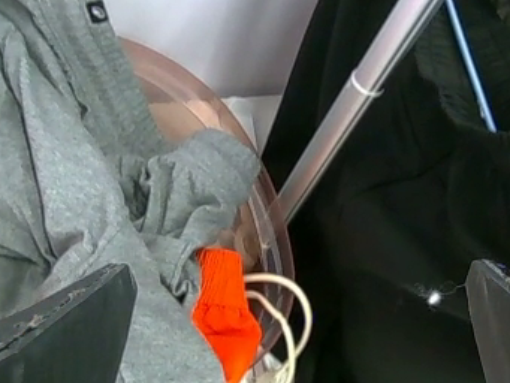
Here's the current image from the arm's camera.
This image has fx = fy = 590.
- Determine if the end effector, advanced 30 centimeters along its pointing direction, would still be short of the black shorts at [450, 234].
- No
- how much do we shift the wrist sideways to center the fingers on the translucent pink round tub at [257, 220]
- 3.8 centimeters left
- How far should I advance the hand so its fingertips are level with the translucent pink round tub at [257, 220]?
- 22.9 centimeters
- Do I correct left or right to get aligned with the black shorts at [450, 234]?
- Right
